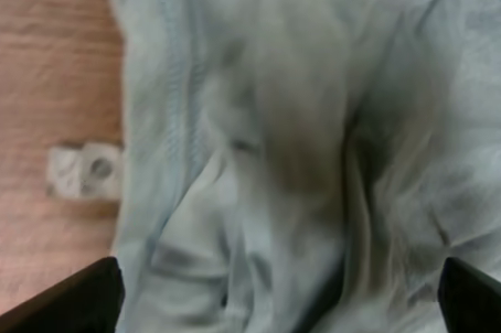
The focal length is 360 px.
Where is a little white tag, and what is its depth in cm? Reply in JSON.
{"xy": [85, 170], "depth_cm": 10.7}
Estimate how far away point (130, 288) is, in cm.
11.6
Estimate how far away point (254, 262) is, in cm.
11.8
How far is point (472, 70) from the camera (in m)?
0.13
